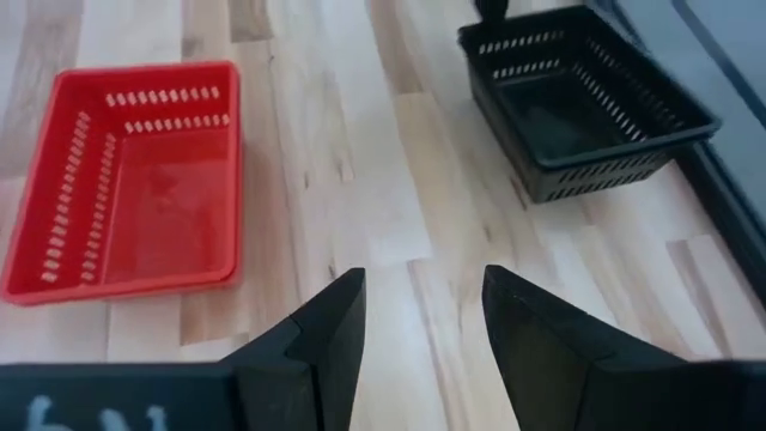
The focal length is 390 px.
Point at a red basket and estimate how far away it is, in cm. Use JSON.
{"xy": [132, 180], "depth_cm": 28.5}
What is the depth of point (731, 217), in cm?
29.6
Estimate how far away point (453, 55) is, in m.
0.363
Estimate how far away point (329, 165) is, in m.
0.306
